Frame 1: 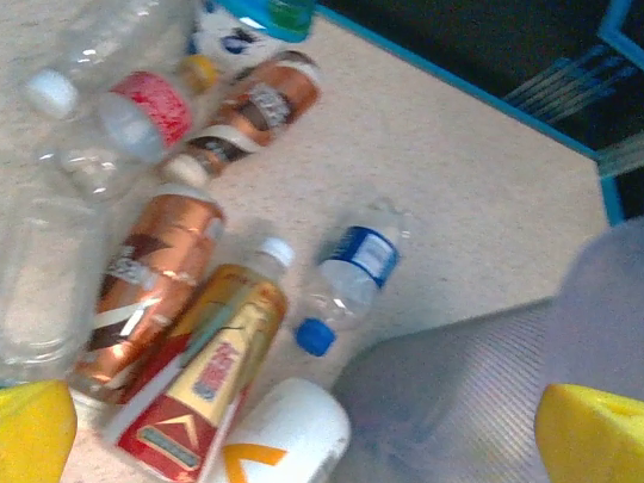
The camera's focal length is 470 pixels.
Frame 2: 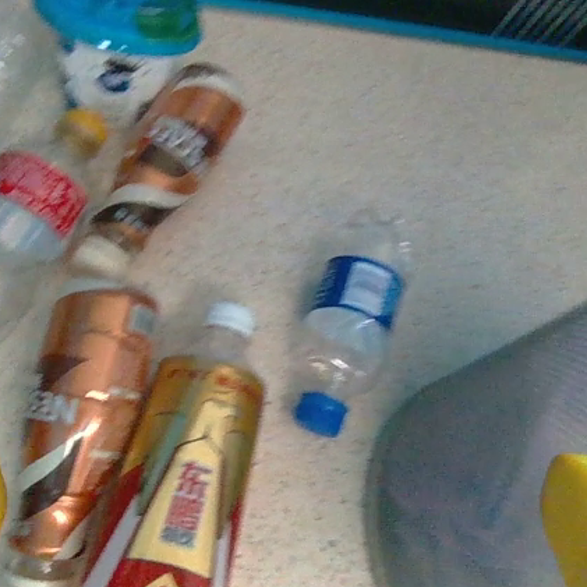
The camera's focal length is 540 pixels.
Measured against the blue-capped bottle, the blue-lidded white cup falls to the left in the image.
